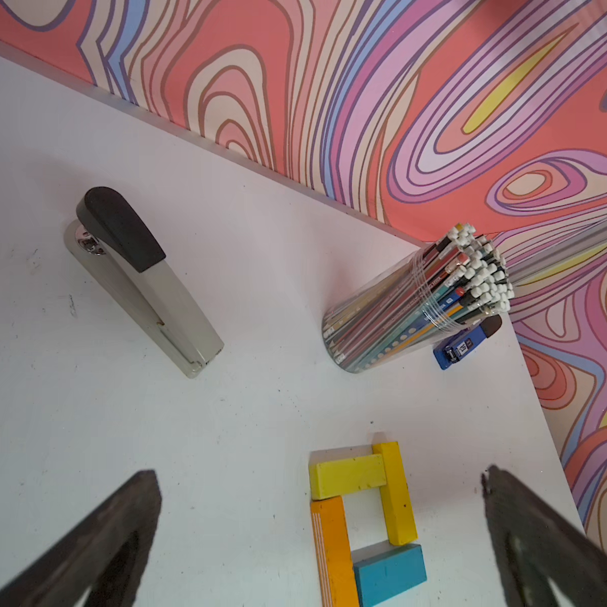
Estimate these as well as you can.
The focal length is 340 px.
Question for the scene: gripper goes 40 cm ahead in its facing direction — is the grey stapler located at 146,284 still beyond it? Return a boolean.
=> false
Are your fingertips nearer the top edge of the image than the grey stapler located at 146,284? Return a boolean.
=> False.
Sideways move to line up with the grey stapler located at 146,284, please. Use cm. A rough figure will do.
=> That's 13 cm to the left.
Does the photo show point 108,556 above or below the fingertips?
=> In the photo, point 108,556 is below the fingertips.
